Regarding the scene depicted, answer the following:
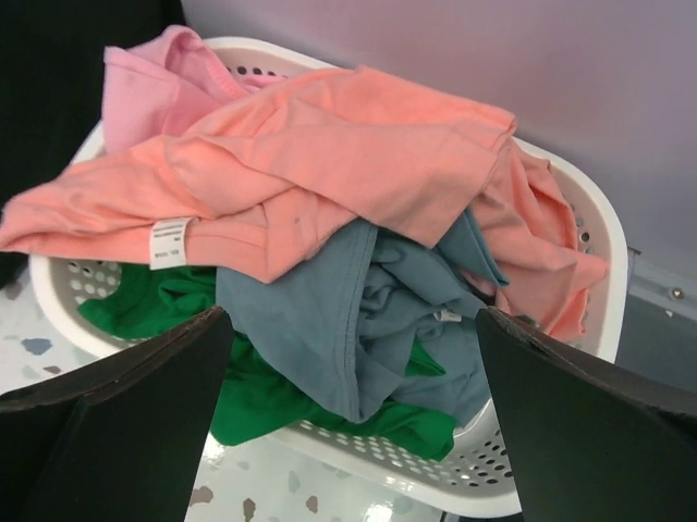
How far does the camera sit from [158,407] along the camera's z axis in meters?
0.097

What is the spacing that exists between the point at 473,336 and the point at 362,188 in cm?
15.7

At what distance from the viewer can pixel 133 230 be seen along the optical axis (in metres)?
0.251

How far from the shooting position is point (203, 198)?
23.7 centimetres

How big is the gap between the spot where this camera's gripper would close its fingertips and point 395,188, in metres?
0.080

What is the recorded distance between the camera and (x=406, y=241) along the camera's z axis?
0.231m

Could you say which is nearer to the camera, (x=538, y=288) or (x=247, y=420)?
(x=247, y=420)

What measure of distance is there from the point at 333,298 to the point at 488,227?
9.1 cm

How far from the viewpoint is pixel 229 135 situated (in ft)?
0.792

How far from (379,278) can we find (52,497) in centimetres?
18.1

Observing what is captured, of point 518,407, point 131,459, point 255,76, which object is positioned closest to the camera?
point 131,459

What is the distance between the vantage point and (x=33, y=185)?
0.299 meters

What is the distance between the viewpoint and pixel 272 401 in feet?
0.739

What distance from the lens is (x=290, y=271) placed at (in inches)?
8.48

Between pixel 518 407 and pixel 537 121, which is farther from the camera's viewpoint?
pixel 537 121

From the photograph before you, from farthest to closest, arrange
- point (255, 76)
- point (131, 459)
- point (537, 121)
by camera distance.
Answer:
point (255, 76), point (537, 121), point (131, 459)

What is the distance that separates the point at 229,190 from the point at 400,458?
0.185 metres

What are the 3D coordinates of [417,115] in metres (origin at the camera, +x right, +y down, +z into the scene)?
(0.034, -0.087, 0.244)

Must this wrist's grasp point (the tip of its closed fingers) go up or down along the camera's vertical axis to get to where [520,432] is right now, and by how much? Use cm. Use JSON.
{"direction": "down", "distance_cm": 2.6}

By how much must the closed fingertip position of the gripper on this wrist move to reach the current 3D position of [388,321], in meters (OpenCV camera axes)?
(0.019, 0.012, 0.090)

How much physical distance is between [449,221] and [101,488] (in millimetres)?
176

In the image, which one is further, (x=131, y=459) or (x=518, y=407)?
(x=518, y=407)

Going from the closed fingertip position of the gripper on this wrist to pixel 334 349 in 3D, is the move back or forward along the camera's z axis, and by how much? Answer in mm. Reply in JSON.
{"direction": "forward", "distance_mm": 56}

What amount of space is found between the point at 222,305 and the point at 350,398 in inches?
3.23

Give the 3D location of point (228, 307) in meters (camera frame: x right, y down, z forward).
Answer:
(-0.067, 0.020, 0.222)

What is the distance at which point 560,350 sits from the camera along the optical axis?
10.3 cm

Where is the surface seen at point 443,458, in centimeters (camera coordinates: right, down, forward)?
(5.6, 12.3, 27.5)
